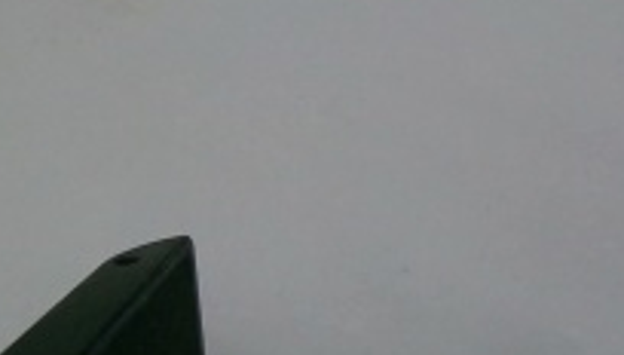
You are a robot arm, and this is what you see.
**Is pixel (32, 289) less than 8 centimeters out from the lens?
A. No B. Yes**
A.

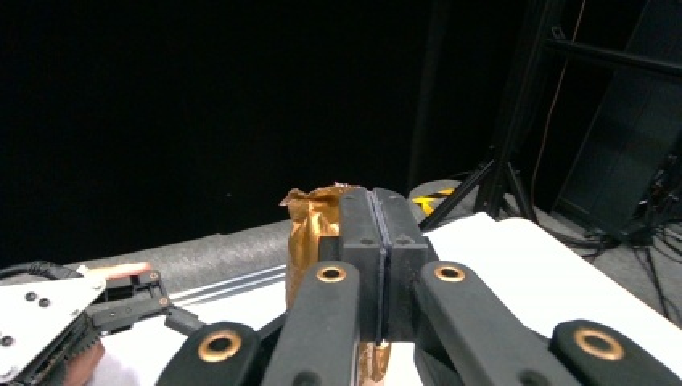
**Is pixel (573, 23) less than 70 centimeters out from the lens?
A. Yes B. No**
B.

